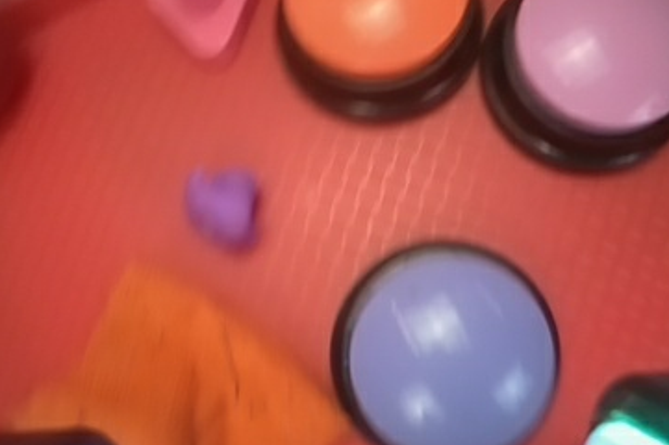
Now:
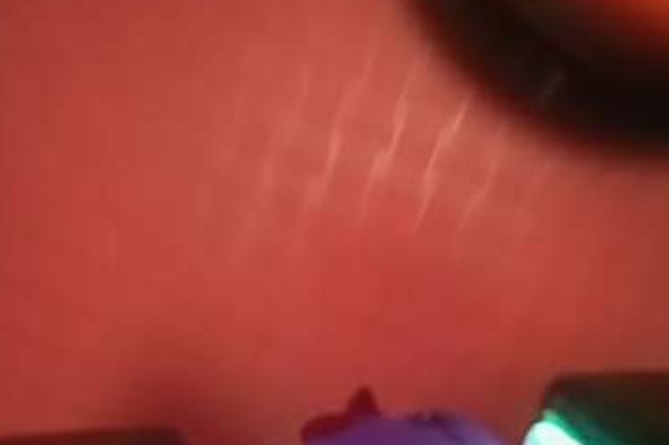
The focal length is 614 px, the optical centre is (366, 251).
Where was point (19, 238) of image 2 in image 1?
[128, 178]
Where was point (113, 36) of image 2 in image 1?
[174, 87]
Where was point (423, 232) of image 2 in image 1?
[313, 166]
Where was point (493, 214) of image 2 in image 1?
[344, 157]
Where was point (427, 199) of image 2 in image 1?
[314, 151]
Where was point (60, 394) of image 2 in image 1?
[144, 251]
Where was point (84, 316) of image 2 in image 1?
[157, 212]
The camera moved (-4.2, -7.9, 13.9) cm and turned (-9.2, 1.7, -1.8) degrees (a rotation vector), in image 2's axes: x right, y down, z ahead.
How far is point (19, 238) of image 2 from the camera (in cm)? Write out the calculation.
In image 1: (128, 178)
Lens distortion: too large to triangulate
Depth ≈ 12.9 cm
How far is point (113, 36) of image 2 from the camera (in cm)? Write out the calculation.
In image 1: (174, 87)
Lens distortion: small
Without the rotation = (174, 87) rotated by (9.2, -1.7, 1.8) degrees = (149, -34)
Disparity in y = -34 - 36 = -70 px
Pixels from centre = -34 - 251 = -285 px
Depth = (focal length · move down - pixels from centre · move ahead) / disparity = (614 · (-7.9) - (-285) · 13.9) / (-70) = (-4850.6 - (-3961.5)) / (-70) = -889.1 / (-70) = 12.7 cm
